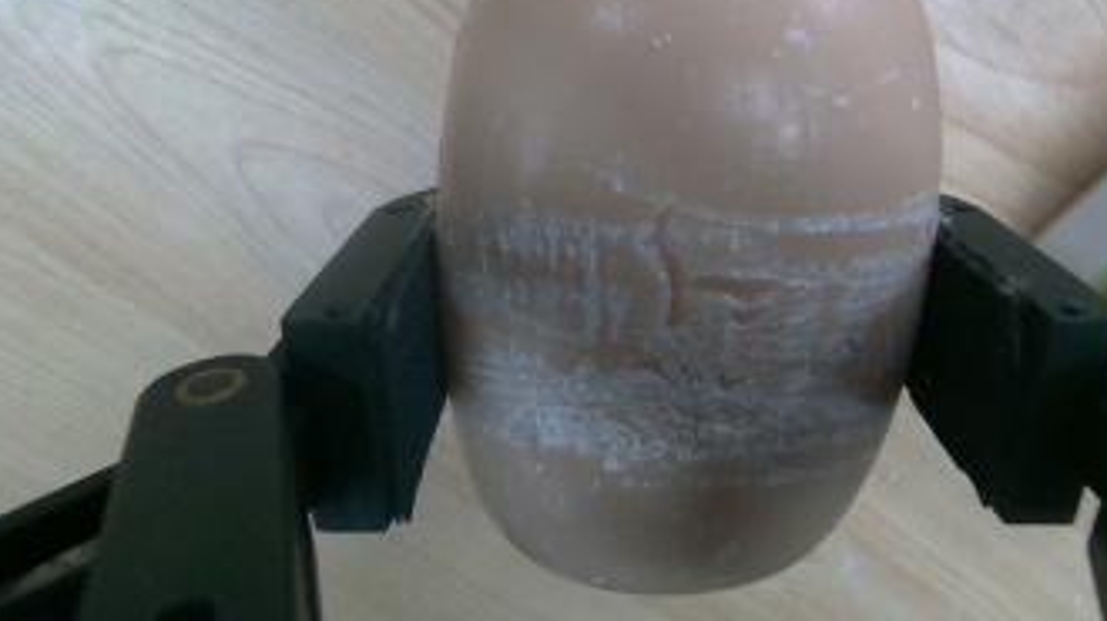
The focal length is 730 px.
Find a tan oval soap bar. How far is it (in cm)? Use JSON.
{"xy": [686, 172], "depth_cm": 6.8}
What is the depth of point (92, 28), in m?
0.138
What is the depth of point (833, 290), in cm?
7.4
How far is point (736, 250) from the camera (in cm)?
7.0
